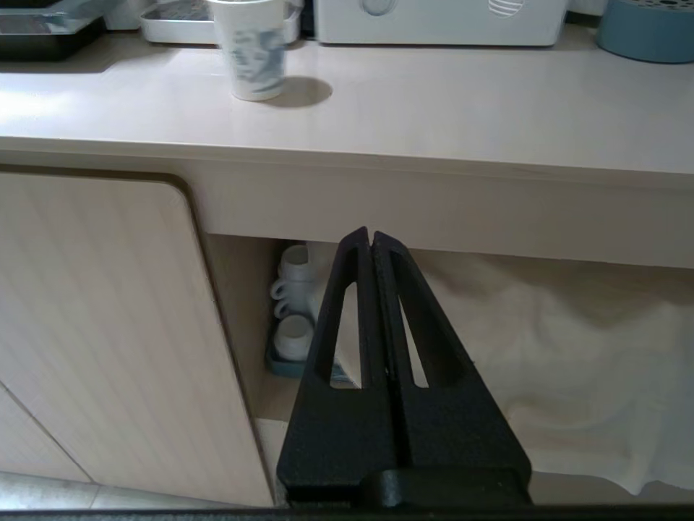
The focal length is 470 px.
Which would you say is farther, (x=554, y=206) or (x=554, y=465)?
(x=554, y=465)

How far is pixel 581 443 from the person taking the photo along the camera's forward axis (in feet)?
2.300

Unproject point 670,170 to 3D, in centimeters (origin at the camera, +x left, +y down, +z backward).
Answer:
(-24.9, -7.0, -37.2)

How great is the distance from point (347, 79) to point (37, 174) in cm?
31.4

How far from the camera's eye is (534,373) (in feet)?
2.293

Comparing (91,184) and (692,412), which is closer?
(91,184)

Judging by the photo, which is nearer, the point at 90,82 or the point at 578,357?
the point at 90,82

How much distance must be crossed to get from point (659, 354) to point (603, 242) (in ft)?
1.059

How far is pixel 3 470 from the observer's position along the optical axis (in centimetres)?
101.6

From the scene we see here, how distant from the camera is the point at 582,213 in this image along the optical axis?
1.335 feet

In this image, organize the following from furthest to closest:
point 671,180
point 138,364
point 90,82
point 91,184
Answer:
point 138,364 → point 90,82 → point 91,184 → point 671,180

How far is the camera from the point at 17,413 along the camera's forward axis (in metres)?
0.797

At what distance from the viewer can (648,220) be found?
0.406 metres

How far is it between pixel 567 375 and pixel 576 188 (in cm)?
39.4

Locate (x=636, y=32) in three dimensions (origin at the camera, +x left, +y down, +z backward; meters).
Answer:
(-0.311, -0.246, -0.520)

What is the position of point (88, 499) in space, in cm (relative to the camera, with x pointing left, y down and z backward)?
(56.2, 51.9, -99.4)

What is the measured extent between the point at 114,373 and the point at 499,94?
610mm

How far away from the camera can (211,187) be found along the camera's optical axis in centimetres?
43.2

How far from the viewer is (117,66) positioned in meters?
0.521

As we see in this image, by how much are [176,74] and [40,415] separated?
651 millimetres

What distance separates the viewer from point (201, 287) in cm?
51.0

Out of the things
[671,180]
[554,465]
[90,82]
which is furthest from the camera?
[554,465]

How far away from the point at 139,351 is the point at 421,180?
440 mm
